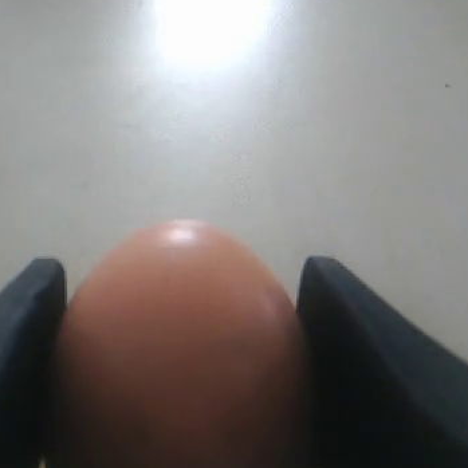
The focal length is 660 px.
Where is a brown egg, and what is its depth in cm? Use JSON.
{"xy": [180, 386], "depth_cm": 8.9}
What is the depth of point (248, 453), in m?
0.088
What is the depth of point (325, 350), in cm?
10.0
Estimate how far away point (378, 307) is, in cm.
9.9
